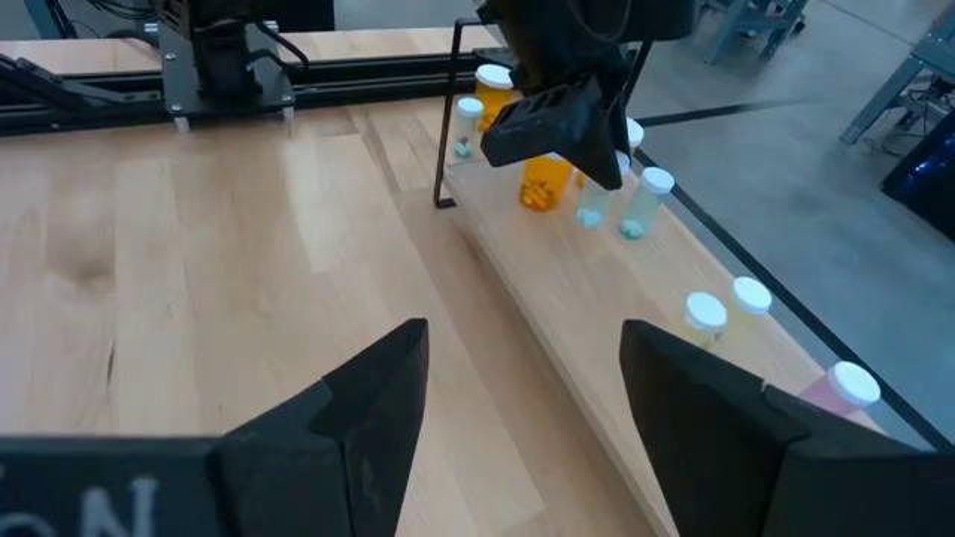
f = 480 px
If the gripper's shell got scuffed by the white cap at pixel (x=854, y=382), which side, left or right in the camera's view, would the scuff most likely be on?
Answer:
Right
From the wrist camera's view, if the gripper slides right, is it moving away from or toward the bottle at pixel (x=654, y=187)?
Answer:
Toward
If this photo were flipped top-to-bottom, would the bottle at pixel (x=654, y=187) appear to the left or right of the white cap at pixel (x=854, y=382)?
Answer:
Left
